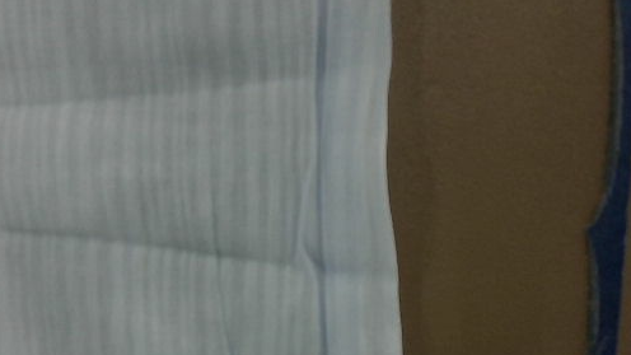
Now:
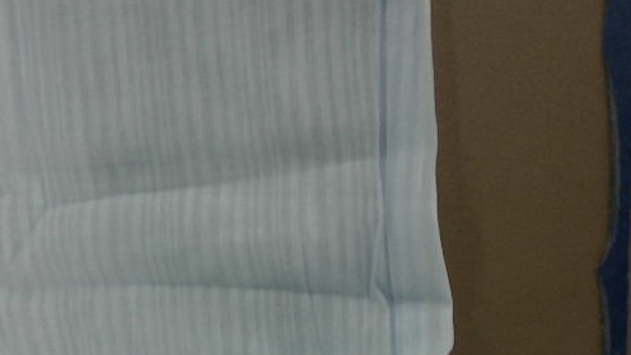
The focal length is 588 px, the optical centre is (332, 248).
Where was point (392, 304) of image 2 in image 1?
[322, 274]
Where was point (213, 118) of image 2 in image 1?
[98, 11]
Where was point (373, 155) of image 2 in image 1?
[308, 73]
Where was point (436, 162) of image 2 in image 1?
[390, 84]
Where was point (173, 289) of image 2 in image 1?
[37, 237]
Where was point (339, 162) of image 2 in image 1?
[263, 79]
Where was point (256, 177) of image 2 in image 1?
[153, 92]
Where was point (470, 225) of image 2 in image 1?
[429, 170]
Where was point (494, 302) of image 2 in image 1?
[455, 270]
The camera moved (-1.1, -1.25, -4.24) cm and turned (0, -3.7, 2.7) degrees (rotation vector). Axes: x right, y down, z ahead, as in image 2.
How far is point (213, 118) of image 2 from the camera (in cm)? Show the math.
Match in image 1: (98, 11)
Lens distortion: small
Corrected for the turn = (98, 11) rotated by (0, 3.7, -2.7) degrees = (130, 27)
Disparity in y = 27 - 118 = -91 px
Pixels from centre = 27 - 248 = -221 px
Depth = (focal length · move down - pixels from centre · move ahead) / disparity = (588 · (-1.25) - (-221) · (-4.24)) / (-91) = (-735 - 937.04) / (-91) = -1672.04 / (-91) = 18.4 cm
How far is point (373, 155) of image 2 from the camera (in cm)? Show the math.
Match in image 1: (308, 73)
Lens distortion: small
Corrected for the turn = (308, 73) rotated by (0, 3.7, -2.7) degrees = (338, 74)
Disparity in y = 74 - 155 = -81 px
Pixels from centre = 74 - 248 = -174 px
Depth = (focal length · move down - pixels from centre · move ahead) / disparity = (588 · (-1.25) - (-174) · (-4.24)) / (-81) = (-735 - 737.76) / (-81) = -1472.76 / (-81) = 18.2 cm
